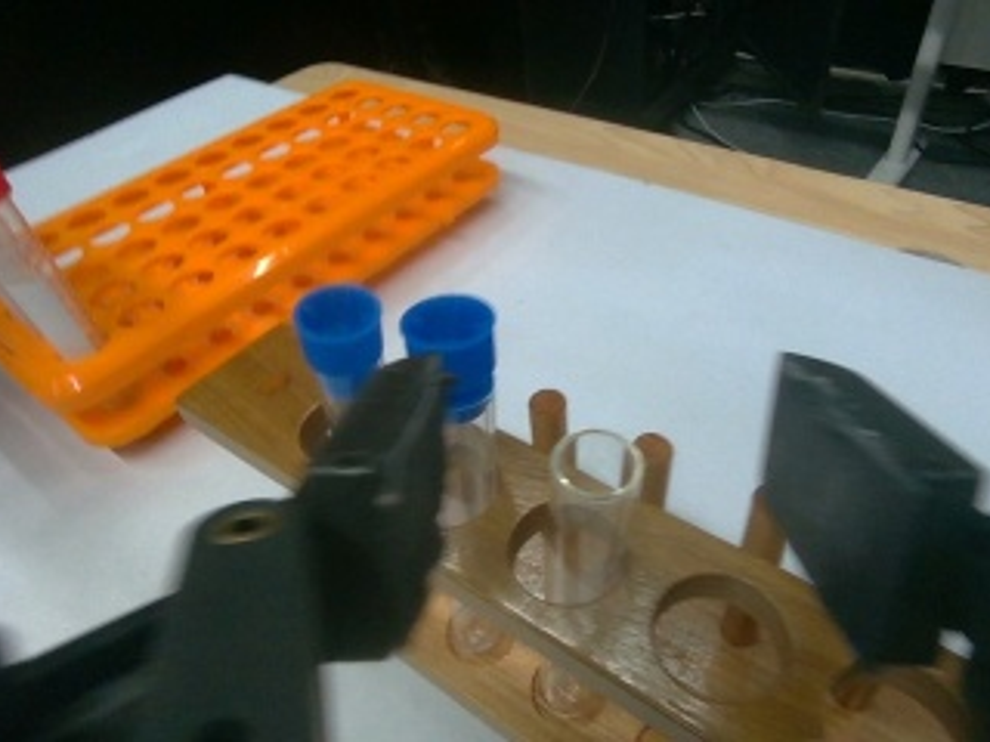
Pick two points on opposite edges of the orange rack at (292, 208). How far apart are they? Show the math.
True size ~ 23.2 cm
Opposite edges: (7, 369), (492, 137)
Size in pixels = sqrt((492 - 7)**2 + (369 - 137)**2) = 538 px
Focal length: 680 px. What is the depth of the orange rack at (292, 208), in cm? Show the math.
Depth = focal length * true size / size in pixels = 680 * 23.2 / 538 = 29.3 cm
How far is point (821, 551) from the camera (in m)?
0.083
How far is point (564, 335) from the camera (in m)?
0.299
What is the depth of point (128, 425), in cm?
25.1
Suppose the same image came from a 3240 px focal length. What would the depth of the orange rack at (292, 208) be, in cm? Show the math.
Depth = focal length * true size / size in pixels = 3240 * 23.2 / 538 = 139.7 cm
